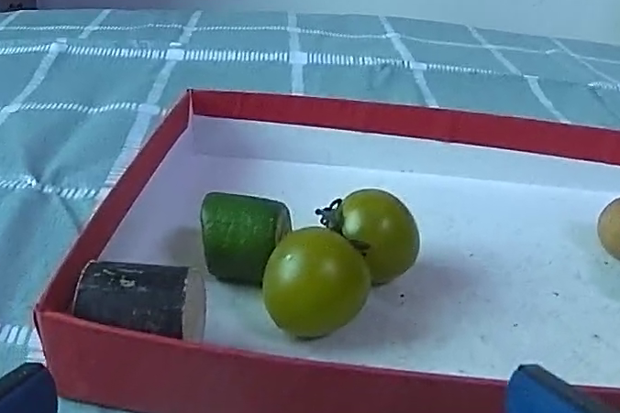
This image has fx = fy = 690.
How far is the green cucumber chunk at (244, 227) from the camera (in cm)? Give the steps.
Physical span ≈ 3.3 cm
Edges: (238, 285), (248, 195)
Span in pixels = sqrt((248 - 238)^2 + (285 - 195)^2) = 91 px
Distance from the camera = focal length * physical span / span in pixels = 690 * 3.3 / 91 = 25.0 cm
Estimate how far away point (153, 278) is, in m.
0.193
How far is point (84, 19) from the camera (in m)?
0.605
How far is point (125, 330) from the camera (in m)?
0.184
